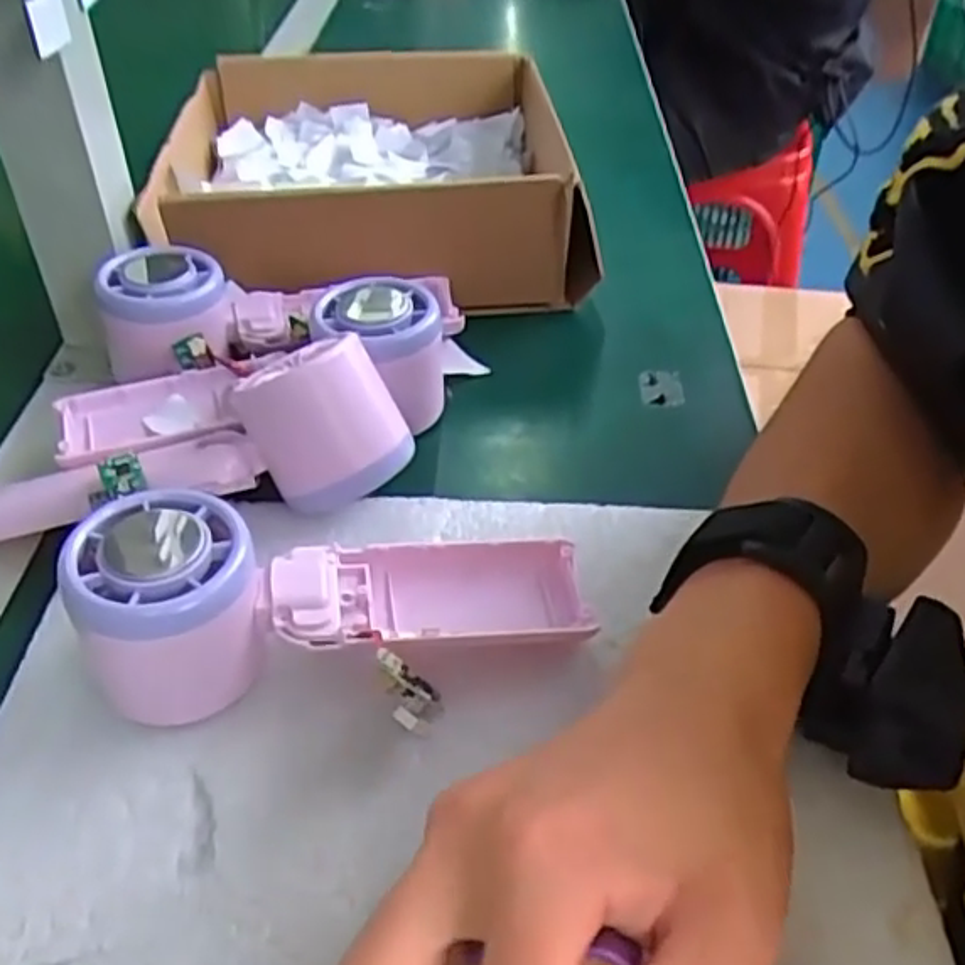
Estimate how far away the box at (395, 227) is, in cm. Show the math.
Edge pixels: (135, 199), (589, 202)
True size ≈ 26.7 cm
Size in the image = √((589 - 135)² + (202 - 199)²) = 454 px
Focal length ≈ 940 px
Depth = focal length × true size / size in the image = 940 × 26.7 / 454 = 55.3 cm
